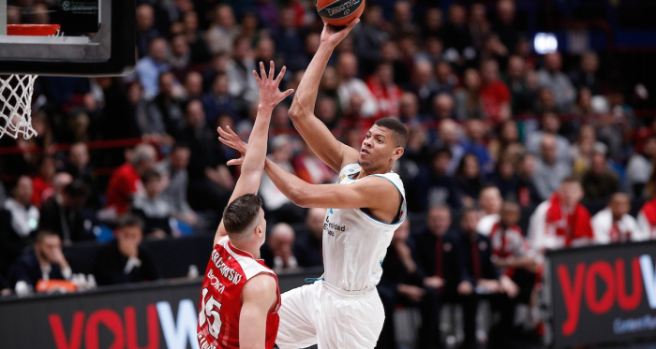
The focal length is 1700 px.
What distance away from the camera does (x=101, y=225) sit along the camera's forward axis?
57.4 ft

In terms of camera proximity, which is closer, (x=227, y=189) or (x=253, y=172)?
(x=253, y=172)

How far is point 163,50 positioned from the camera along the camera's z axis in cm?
2155

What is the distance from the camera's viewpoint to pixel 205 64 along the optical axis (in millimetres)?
23140

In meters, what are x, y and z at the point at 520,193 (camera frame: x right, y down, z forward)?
(2.51, 0.24, 22.20)

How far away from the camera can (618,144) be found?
1046 inches

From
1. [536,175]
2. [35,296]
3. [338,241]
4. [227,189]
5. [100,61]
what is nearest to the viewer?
[100,61]

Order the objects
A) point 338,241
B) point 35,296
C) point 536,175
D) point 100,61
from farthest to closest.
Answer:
point 536,175
point 35,296
point 338,241
point 100,61

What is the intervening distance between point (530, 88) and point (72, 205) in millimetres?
11675

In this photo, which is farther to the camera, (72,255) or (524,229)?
(524,229)

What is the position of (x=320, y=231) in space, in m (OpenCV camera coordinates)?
(-0.07, 0.57, 17.06)

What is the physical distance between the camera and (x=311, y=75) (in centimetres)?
1032

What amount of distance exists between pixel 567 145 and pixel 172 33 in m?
5.99

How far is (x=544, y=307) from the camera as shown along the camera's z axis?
56.9 ft

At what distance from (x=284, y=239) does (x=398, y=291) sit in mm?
1571

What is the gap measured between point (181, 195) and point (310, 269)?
411cm

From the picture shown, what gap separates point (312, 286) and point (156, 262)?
21.6 feet

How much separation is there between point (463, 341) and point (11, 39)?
9.78 metres

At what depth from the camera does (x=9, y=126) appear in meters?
9.99

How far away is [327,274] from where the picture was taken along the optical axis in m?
10.4

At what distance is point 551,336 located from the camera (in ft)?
56.5

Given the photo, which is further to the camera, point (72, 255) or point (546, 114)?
point (546, 114)

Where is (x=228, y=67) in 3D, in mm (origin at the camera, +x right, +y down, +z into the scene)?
(-1316, -1408, 22445)
